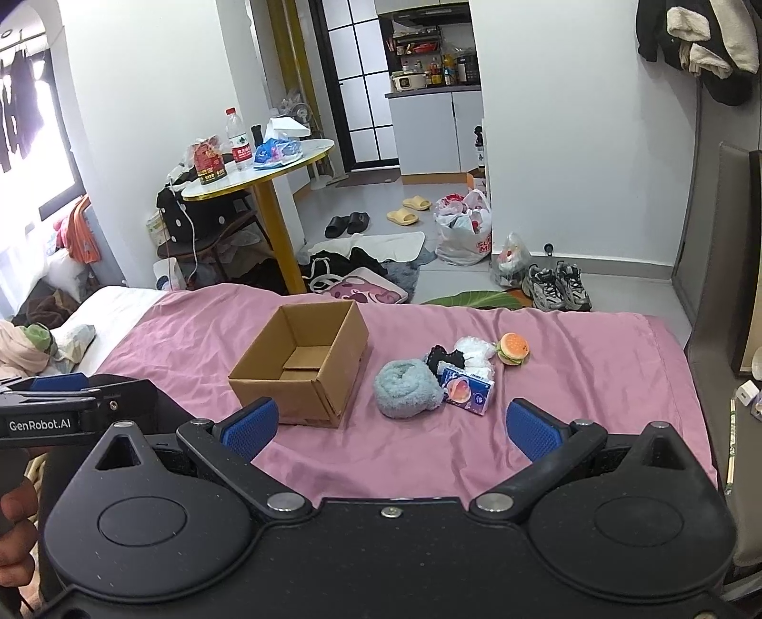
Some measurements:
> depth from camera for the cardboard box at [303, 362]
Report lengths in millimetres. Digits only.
631
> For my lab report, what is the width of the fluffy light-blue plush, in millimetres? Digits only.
88
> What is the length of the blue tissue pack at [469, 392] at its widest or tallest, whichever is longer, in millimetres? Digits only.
79
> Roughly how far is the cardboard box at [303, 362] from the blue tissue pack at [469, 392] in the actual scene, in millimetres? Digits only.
310
